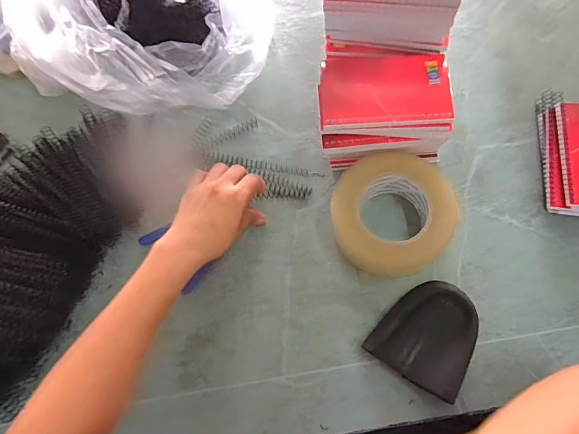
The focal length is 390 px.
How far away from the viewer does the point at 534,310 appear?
400 mm

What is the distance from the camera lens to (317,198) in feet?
1.56

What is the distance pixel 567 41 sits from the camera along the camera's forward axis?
0.50 metres

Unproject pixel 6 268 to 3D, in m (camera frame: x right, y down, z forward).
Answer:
(-0.270, 0.050, 0.411)

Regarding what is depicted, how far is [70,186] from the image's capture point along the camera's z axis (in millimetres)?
497

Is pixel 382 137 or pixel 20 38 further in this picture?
pixel 20 38

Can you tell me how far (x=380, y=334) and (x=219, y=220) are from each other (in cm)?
19.5

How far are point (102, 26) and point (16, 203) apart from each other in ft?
0.76

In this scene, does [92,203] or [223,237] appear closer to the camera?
[223,237]

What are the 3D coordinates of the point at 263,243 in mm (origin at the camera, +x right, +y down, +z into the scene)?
(-29, 31, 466)

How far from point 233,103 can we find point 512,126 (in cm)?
36.2

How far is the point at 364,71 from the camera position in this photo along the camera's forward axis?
0.41m

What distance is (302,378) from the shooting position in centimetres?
41.5

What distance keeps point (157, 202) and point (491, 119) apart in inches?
16.85

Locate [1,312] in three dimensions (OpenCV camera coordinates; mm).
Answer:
(-264, 90, 393)

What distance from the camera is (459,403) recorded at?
14.94 inches

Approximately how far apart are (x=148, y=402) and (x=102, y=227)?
0.20 m

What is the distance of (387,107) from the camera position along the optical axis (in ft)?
1.29

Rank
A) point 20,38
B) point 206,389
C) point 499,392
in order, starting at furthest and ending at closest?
point 20,38 → point 206,389 → point 499,392

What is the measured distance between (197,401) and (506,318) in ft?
1.13

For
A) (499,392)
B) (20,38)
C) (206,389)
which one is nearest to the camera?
(499,392)

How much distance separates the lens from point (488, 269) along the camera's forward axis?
1.368ft

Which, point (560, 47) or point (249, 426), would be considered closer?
point (249, 426)
